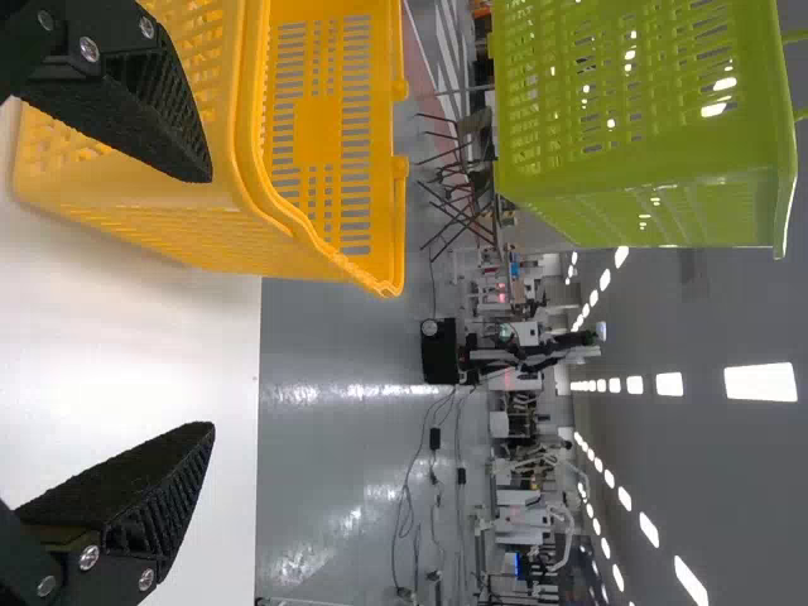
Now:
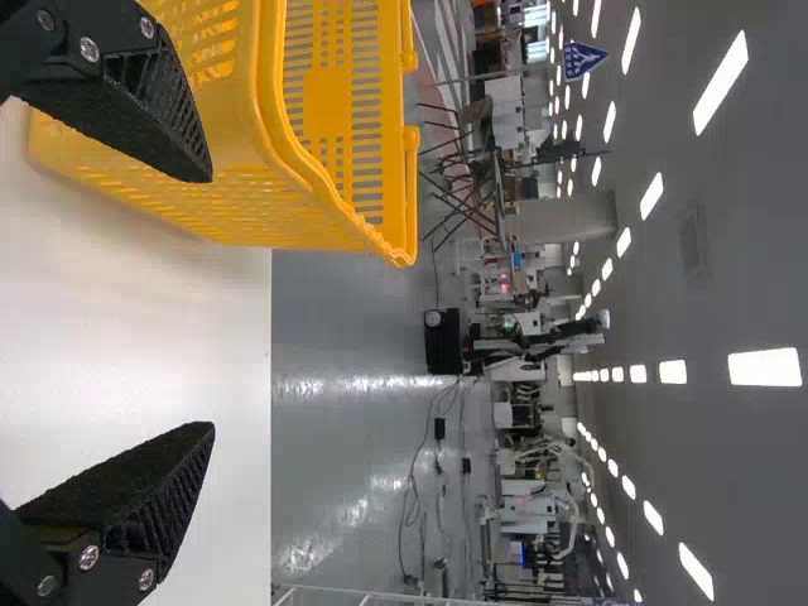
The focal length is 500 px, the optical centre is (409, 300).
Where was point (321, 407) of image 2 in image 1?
[315, 416]
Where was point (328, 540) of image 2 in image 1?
[321, 553]
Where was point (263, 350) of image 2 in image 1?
[250, 373]
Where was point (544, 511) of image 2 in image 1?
[540, 523]
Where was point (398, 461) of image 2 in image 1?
[392, 471]
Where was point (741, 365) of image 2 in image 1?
[738, 379]
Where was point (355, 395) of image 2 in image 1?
[350, 405]
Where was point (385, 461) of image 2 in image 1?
[379, 471]
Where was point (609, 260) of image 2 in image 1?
[607, 271]
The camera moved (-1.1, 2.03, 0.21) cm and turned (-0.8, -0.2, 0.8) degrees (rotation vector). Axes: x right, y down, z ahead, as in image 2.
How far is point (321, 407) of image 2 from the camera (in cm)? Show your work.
In image 1: (315, 416)
Lens distortion: small
With the camera's turn undone = (315, 416) rotated by (0.8, 0.2, -0.8) degrees = (319, 410)
Shift in y = 410 − 407 = 3 px, too small to triangulate
Estimated depth ≈ 233.8 cm
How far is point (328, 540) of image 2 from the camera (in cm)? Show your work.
In image 1: (321, 553)
Lens distortion: small
With the camera's turn undone = (321, 553) rotated by (0.8, 0.2, -0.8) degrees = (327, 545)
Shift in y = 545 − 540 = 5 px, too small to triangulate
Estimated depth ≈ 230.7 cm
